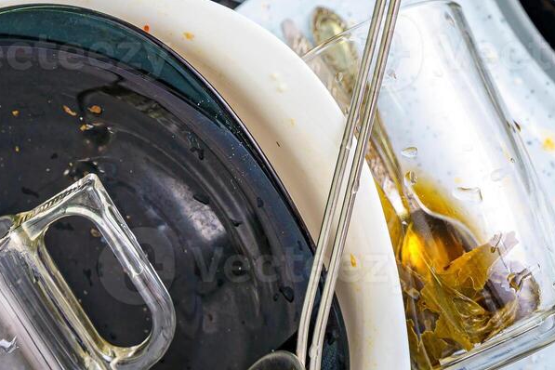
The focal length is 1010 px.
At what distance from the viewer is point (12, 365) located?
416 millimetres

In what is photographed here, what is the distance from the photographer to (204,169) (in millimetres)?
419

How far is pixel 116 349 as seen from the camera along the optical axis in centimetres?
44

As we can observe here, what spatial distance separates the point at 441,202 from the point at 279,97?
0.30ft

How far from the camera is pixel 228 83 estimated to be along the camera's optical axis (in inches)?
17.0

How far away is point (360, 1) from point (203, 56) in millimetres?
186

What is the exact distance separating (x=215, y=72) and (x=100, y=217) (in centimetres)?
8

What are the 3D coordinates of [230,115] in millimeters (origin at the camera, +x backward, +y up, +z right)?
(-399, 28, -19)

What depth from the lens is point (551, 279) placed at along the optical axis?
1.51ft

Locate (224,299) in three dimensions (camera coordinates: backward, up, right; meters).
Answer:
(-0.45, -0.05, -0.02)

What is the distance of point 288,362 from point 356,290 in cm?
6

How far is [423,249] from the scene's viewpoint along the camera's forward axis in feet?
1.48

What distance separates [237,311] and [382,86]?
12 cm

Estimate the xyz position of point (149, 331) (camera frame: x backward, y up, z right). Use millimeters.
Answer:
(-462, -66, -59)

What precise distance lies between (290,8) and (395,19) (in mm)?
164

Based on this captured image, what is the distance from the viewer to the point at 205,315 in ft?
1.51

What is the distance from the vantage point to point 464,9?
0.58 meters

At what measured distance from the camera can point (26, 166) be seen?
0.46 meters
